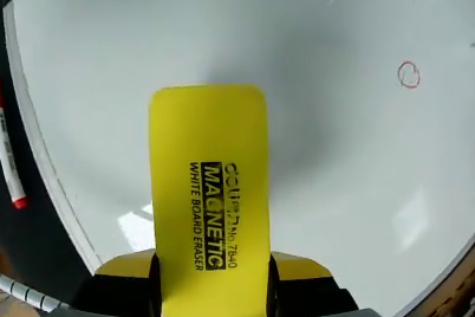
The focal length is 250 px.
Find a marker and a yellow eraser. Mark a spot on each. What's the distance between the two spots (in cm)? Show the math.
Marker: pixel (20, 200), depth ≈ 18.6 cm
Yellow eraser: pixel (209, 129), depth ≈ 9.1 cm
Gap in the image plane ≈ 19.7 cm
Depth gap = 18.6 - 9.1 = 9.5 cm
Total distance = sqrt(gap in the image plane^2 + depth gap^2) = sqrt(19.7^2 + 9.5^2) = 21.9 cm
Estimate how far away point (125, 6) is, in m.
0.19
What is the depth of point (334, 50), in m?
0.19
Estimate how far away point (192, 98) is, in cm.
9.2
